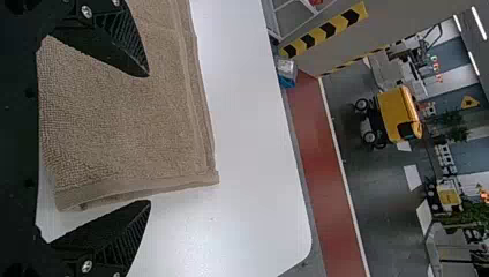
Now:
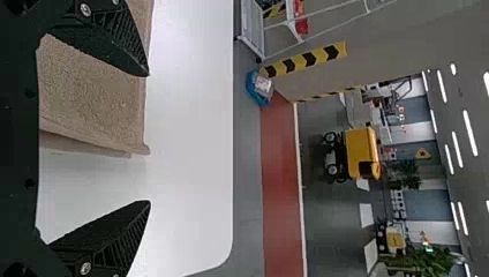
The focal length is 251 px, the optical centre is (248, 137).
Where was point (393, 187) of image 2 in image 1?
[437, 142]
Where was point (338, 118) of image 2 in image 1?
[366, 82]
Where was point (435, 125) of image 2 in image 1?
[476, 67]
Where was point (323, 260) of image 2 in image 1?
[376, 229]
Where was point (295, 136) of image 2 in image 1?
[326, 111]
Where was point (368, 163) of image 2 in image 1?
[408, 124]
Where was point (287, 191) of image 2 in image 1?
[328, 167]
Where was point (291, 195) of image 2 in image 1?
[333, 171]
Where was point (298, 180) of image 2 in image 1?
[337, 155]
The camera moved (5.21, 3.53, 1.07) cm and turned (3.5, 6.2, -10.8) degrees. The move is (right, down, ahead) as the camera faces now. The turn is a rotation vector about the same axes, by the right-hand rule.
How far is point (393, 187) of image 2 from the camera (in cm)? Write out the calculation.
In image 1: (437, 142)
Lens distortion: small
With the camera's turn undone = (437, 142) rotated by (-3.5, -6.2, 10.8) degrees = (393, 187)
Parallax in x = 393 - 393 = 0 px, too small to triangulate
Depth by eye ≈ 1326.9 cm
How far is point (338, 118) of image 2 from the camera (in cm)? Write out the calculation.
In image 1: (366, 82)
Lens distortion: small
With the camera's turn undone = (366, 82) rotated by (-3.5, -6.2, 10.8) degrees = (340, 119)
Parallax in x = 340 - 338 = 2 px, too small to triangulate
Depth by eye ≈ 543.6 cm
